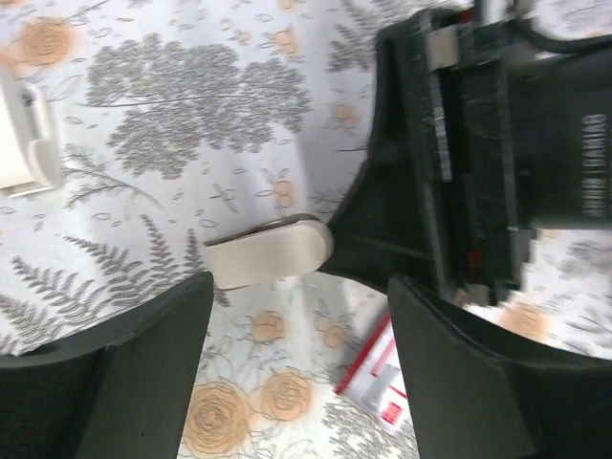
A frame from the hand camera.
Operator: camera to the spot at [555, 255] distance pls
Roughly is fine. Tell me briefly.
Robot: It's 9 inches away.
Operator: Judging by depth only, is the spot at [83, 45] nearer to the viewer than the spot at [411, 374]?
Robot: no
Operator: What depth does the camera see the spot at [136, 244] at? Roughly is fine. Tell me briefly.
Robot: Close to 8 inches.
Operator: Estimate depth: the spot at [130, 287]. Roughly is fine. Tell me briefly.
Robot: The depth is 8 inches.
